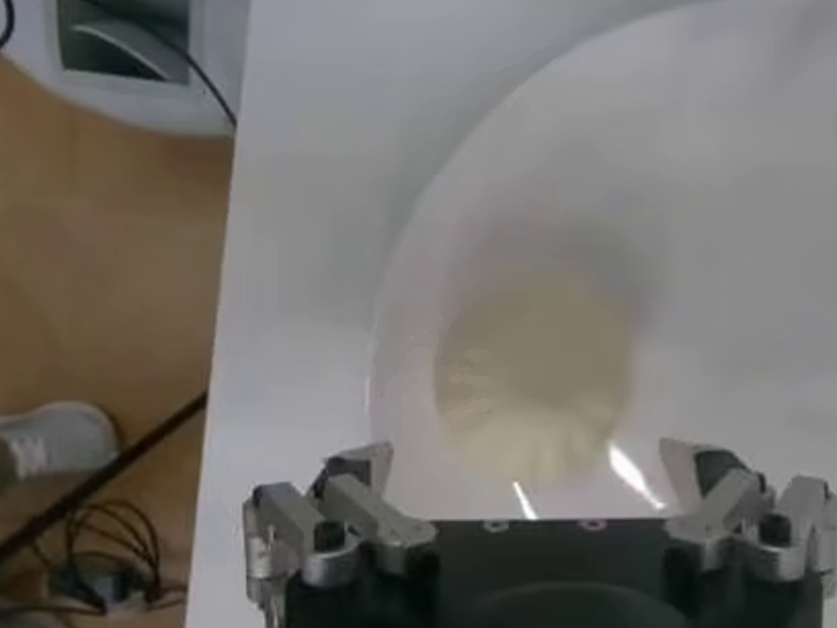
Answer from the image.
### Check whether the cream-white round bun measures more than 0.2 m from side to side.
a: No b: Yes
a

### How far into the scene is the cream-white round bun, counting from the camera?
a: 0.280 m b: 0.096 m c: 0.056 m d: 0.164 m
a

